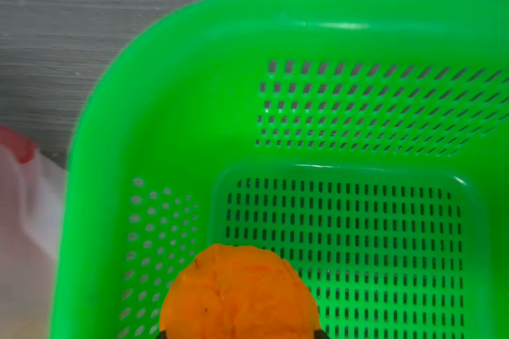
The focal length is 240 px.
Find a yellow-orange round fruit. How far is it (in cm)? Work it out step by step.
Location: (238, 318)
Opposite edges: (165, 331), (313, 331)
Size in pixels = 313 - 165 = 148 px
True size ~ 5.1 cm
Distance from the camera = focal length * true size / size in pixels = 240 * 5.1 / 148 = 8.3 cm
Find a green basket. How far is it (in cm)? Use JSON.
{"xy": [371, 134], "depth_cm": 15.0}
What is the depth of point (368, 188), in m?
0.177
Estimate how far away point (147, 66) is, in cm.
9.3
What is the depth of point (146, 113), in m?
0.099
